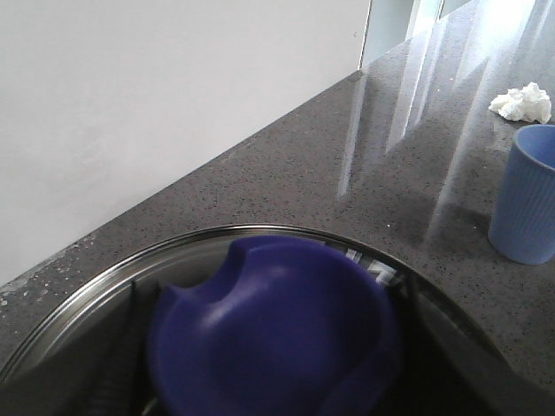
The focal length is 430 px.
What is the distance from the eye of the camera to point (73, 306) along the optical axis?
0.166m

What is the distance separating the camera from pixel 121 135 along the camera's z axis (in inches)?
15.25

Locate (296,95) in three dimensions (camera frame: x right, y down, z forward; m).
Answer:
(0.027, -0.156, 0.592)

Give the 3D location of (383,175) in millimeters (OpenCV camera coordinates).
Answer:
(120, -37, 489)

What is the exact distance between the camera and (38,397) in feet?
0.206

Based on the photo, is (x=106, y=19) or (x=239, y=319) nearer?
(x=239, y=319)

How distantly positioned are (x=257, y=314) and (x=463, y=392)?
52mm

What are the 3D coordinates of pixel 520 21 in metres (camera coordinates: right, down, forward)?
(0.529, -0.405, 0.935)

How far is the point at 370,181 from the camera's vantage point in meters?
0.480

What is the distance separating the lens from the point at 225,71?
457mm

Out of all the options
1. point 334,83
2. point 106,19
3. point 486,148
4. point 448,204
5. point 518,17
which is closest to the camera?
point 106,19

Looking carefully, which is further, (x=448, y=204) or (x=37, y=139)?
(x=448, y=204)

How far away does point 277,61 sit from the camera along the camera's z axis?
522 millimetres

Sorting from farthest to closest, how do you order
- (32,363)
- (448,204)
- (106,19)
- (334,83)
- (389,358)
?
(334,83) → (448,204) → (106,19) → (32,363) → (389,358)

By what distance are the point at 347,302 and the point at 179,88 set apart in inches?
13.98

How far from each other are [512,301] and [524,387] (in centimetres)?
33.2

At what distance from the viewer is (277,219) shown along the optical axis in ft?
1.407

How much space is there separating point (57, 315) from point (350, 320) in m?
0.114

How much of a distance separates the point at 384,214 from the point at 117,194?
10.32 inches

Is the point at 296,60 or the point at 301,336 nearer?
the point at 301,336

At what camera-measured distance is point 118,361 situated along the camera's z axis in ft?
0.260

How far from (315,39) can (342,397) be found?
0.543 metres

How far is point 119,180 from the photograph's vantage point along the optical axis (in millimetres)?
410
